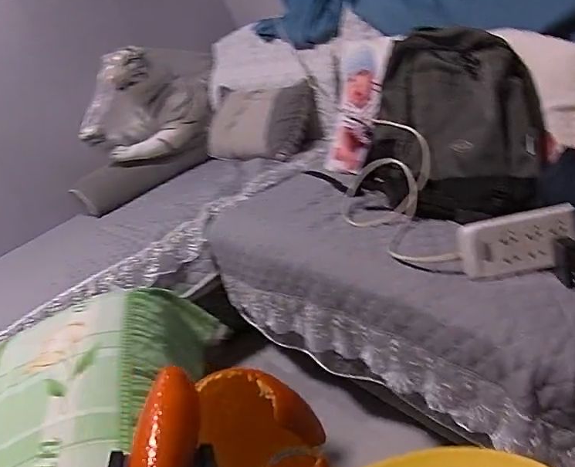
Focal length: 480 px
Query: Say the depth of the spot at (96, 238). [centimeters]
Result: ~150.8 centimeters
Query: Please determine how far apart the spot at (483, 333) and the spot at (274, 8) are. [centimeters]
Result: ~194.0 centimeters
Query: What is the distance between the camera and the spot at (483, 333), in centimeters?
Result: ~59.7 centimeters
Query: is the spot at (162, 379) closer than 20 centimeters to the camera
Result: Yes
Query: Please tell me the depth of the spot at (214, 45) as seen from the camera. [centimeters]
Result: ~214.9 centimeters
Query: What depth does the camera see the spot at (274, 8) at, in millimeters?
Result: ~2099 millimeters
